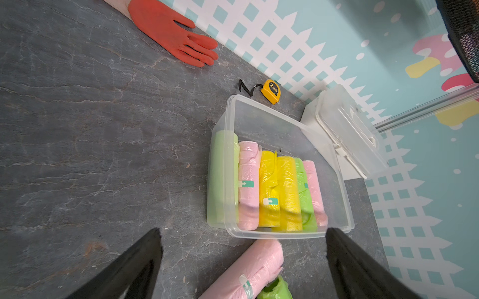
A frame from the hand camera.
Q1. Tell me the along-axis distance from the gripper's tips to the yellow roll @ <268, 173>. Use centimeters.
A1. around 19.0 cm

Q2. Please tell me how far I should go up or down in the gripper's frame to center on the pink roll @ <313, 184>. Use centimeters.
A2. down 16.2 cm

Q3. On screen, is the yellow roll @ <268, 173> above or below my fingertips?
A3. above

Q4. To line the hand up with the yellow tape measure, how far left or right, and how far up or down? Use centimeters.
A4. right 8.0 cm; up 0.9 cm

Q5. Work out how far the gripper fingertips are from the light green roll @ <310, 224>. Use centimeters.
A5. around 28.0 cm

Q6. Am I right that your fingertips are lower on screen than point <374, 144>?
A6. yes

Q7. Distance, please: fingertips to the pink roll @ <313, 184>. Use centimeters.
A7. around 33.7 cm

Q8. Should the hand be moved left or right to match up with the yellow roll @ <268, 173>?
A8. right

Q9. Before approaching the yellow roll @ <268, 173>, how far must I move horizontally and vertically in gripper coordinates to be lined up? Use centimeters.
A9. right 4.9 cm; down 9.4 cm

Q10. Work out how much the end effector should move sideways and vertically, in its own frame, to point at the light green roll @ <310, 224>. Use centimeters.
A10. right 13.2 cm; down 18.7 cm

